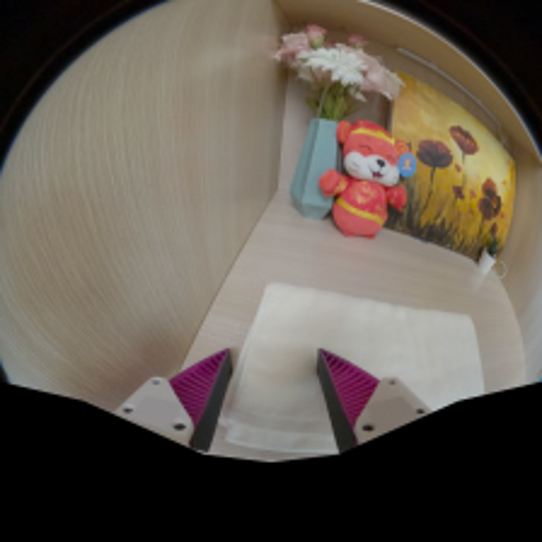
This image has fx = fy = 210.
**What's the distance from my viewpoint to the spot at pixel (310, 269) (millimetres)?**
Looks like 299 mm.

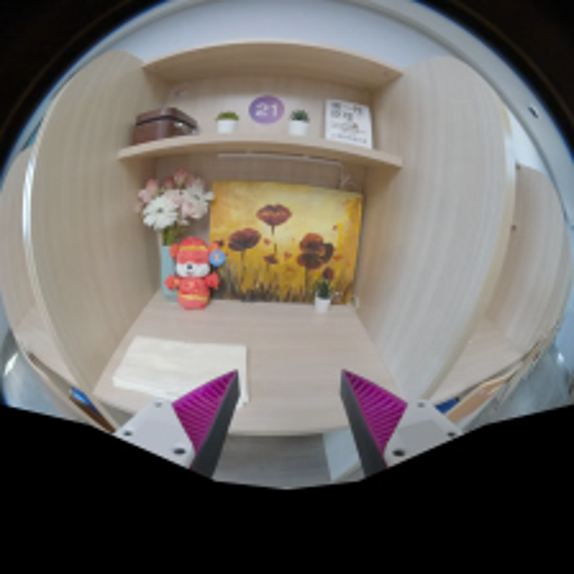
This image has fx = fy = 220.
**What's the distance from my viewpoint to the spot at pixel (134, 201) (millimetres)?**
Looks like 520 mm.

